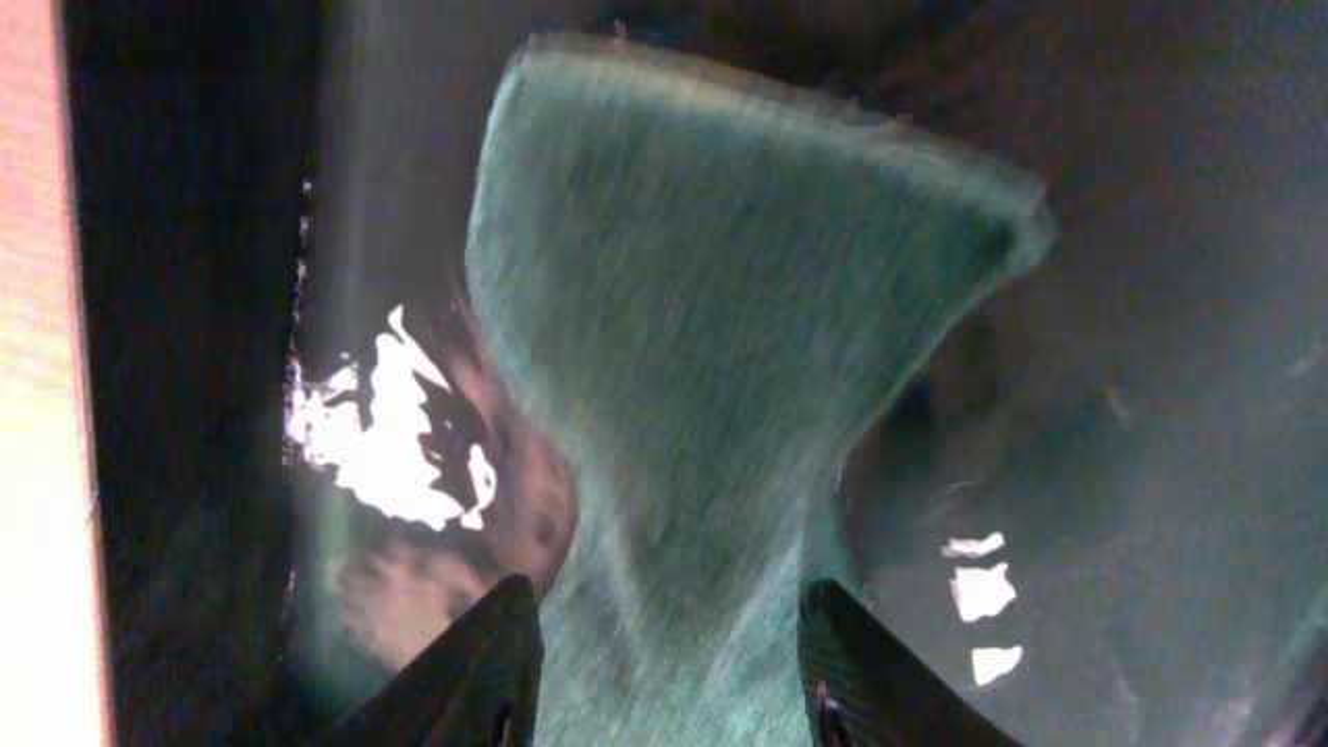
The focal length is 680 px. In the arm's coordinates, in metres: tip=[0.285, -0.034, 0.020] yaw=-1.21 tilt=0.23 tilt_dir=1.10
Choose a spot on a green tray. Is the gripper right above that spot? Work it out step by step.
Green tray: pixel (189, 312)
Where the gripper would land: (685, 528)
Offset right in the picture ≈ -0.068 m
Offset up in the picture ≈ 0.040 m
Picture right, in the arm's axes = (cos(yaw), sin(yaw)) = (cos(-1.21), sin(-1.21)) = (0.353, -0.936)
Picture up, in the arm's axes = (-sin(yaw), cos(yaw)) = (0.936, 0.353)
Move = offset right × picture right + offset up × picture up = -0.068 × (0.353, -0.936) + 0.040 × (0.936, 0.353) = (0.013, 0.078) m
Target = tip + move = (0.285, -0.034) + (0.013, 0.078) = (0.298, 0.044) m
Length of the move = √(0.013² + 0.078²) = 0.079 m
Lined up (within 0.02 m)? 0.079 ≥ 0.02, so no
